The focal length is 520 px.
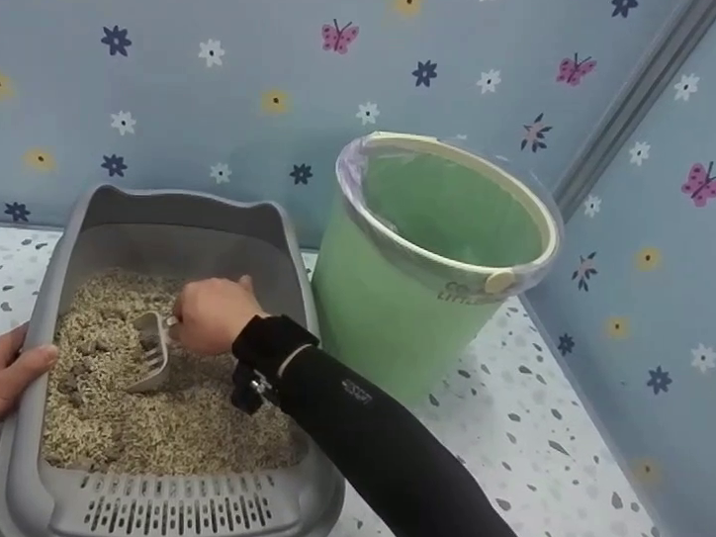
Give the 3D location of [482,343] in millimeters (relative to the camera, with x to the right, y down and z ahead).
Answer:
(200, 124, 887)

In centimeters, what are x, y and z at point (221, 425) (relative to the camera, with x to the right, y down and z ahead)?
(-16.1, 18.6, 59.2)

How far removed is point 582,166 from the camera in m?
0.97

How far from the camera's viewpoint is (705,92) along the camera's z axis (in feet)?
2.70

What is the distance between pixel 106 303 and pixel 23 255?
0.17 m

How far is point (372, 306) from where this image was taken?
597 mm

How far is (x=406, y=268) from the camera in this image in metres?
0.55

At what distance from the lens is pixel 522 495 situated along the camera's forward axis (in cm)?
69.0

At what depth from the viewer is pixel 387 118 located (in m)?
0.84

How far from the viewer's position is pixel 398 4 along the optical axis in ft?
2.44

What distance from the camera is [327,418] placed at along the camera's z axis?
45.7 centimetres

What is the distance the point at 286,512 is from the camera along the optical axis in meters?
0.45

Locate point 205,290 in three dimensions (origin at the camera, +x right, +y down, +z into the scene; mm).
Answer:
(-162, 23, 538)

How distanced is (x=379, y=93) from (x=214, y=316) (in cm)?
46.6
